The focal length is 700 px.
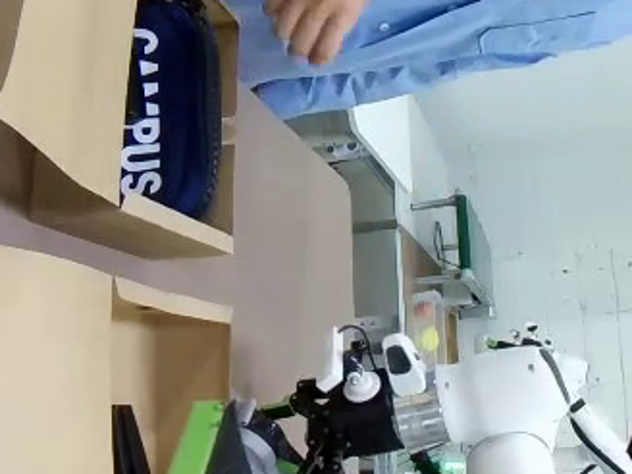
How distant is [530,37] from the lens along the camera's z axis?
0.811 meters

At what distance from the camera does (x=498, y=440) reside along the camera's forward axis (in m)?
0.698

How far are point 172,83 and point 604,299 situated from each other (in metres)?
3.172

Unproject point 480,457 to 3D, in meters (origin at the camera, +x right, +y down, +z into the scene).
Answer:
(0.171, 0.236, 0.703)

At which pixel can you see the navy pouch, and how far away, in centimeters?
(170, 106), 58.6 centimeters

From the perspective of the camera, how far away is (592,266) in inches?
132.59

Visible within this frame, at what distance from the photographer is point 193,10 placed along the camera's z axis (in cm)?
61.6

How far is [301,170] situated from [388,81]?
0.210 meters

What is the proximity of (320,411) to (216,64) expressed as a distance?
388 mm

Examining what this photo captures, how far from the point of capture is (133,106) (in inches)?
22.31

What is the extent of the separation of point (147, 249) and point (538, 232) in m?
3.173

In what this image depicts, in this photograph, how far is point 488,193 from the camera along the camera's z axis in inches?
143.87

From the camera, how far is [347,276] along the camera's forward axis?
4.065ft

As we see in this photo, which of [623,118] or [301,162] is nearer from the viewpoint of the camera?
[301,162]

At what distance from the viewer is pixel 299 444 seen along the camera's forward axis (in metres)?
0.944

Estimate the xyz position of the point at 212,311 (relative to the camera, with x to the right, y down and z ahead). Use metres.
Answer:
(-0.088, 0.063, 0.589)

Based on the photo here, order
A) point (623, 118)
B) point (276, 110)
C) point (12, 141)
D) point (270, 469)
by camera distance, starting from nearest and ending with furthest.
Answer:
point (12, 141) < point (270, 469) < point (276, 110) < point (623, 118)

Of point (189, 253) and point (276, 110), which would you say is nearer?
point (189, 253)
